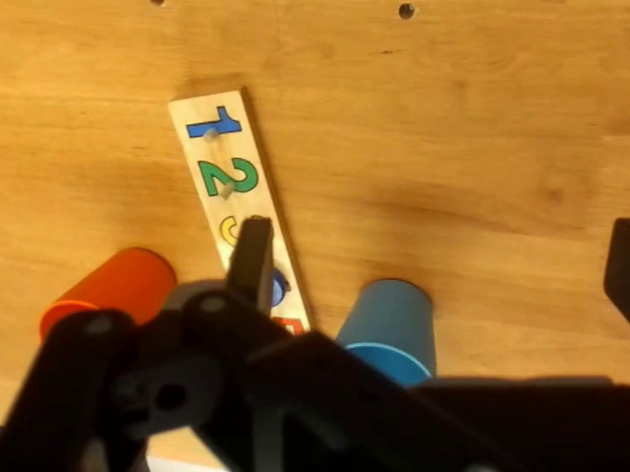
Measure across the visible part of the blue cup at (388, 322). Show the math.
True span ≈ 6.4 cm
Endpoints: (356, 301), (435, 352)
Span in the image = √((435 − 356)² + (352 − 301)²) = 94 px
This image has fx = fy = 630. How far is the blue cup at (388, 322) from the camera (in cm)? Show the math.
Depth = focal length × true span ÷ span in the image = 630 × 6.4 ÷ 94 = 42.9 cm
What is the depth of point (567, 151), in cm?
38.7
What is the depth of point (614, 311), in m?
0.43
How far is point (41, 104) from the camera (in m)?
0.46
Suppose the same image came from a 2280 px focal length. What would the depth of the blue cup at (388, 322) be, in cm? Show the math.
Depth = focal length × true span ÷ span in the image = 2280 × 6.4 ÷ 94 = 155.2 cm
